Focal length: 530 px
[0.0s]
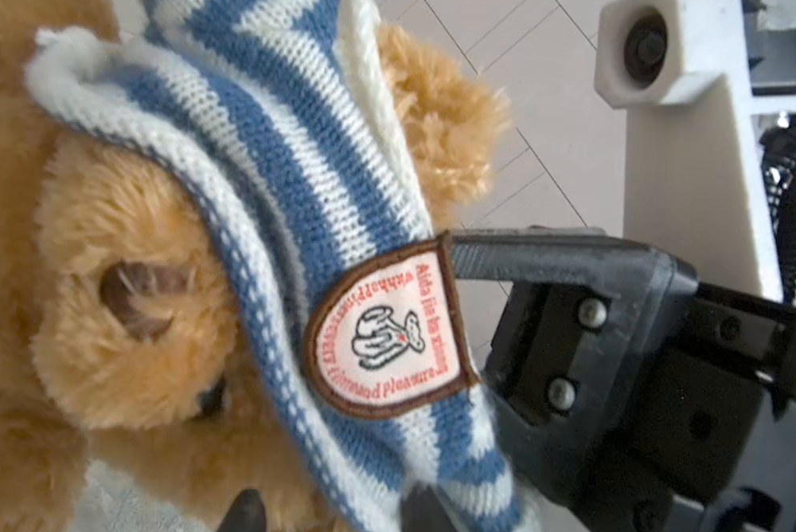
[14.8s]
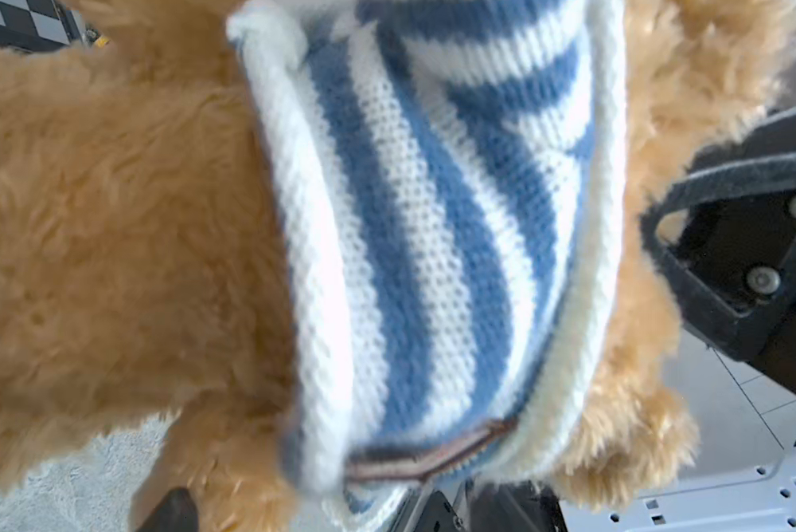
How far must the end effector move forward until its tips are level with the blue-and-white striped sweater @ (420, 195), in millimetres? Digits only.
8
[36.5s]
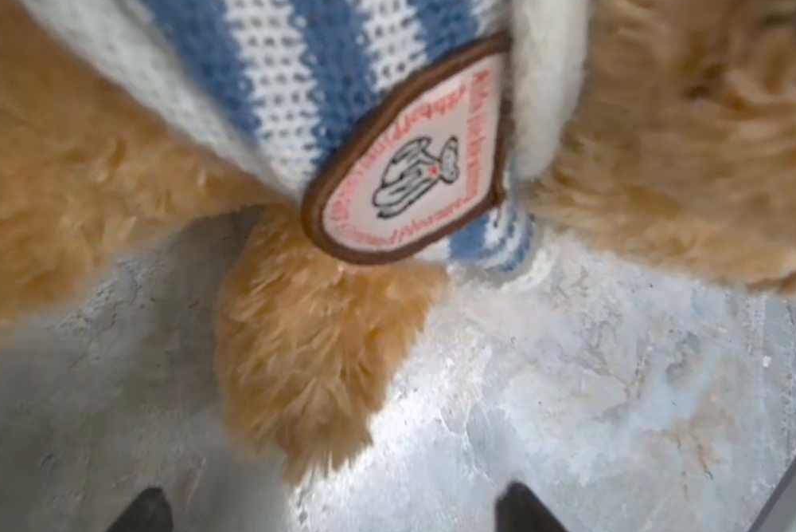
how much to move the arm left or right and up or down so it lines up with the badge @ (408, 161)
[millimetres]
12 right, then 58 up
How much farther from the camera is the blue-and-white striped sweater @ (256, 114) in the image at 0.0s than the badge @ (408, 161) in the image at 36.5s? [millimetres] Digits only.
26
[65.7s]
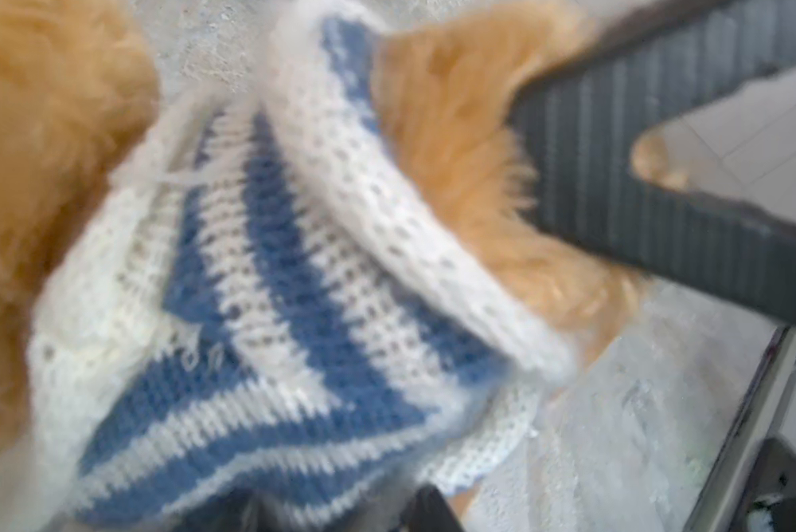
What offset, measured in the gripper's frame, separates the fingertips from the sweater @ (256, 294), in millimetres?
8 left, then 51 up, then 10 back
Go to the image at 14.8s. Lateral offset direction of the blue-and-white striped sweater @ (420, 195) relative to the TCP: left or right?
right
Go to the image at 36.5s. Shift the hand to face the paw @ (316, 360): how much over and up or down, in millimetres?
2 left, then 16 up
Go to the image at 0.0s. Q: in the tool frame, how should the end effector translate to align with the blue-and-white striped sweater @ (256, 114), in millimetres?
14 left, then 56 up
